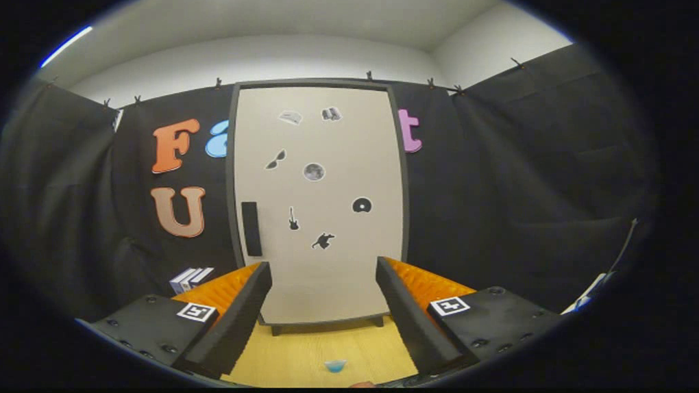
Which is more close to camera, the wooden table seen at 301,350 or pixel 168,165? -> wooden table seen at 301,350
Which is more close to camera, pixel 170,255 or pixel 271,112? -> pixel 271,112
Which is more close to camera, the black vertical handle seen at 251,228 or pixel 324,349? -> black vertical handle seen at 251,228
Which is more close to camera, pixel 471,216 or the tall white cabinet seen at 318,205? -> tall white cabinet seen at 318,205
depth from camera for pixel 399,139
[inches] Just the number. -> 20.6
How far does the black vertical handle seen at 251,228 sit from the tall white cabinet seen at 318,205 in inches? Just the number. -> 6.1
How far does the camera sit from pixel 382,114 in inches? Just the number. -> 20.2
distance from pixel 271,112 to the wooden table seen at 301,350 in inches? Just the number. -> 31.8
